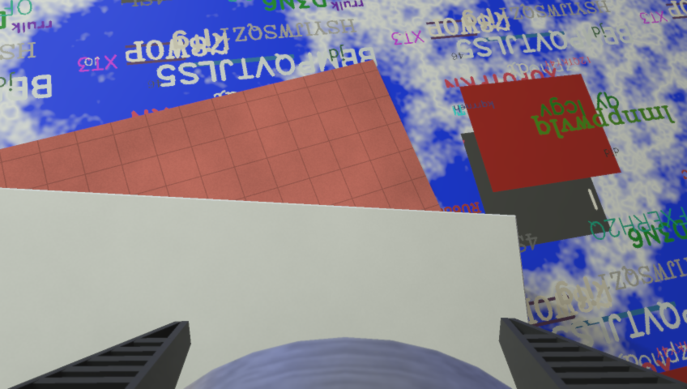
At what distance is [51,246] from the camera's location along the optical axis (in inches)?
7.04

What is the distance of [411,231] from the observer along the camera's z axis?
20.0cm

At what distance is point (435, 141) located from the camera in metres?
0.290

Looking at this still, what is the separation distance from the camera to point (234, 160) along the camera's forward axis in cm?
26.8

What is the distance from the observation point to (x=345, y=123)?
28.5 cm

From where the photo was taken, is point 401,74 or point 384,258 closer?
point 384,258

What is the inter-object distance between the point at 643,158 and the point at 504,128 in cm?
8.3

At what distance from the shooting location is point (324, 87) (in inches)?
11.46

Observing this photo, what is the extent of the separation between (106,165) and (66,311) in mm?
102

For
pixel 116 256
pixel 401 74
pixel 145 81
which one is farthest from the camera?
pixel 401 74

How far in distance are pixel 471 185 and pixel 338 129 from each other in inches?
3.00

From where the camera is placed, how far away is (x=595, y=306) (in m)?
0.270

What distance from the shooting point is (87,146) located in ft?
0.850

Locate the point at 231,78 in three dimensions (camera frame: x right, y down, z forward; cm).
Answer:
(-5.9, -6.1, 28.5)

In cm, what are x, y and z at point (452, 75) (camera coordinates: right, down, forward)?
(6.2, -6.8, 30.8)

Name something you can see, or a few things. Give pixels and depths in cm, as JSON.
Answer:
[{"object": "box", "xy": [247, 278], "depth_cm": 18.5}]

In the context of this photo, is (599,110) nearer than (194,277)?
No

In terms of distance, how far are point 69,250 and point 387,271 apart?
0.354 feet
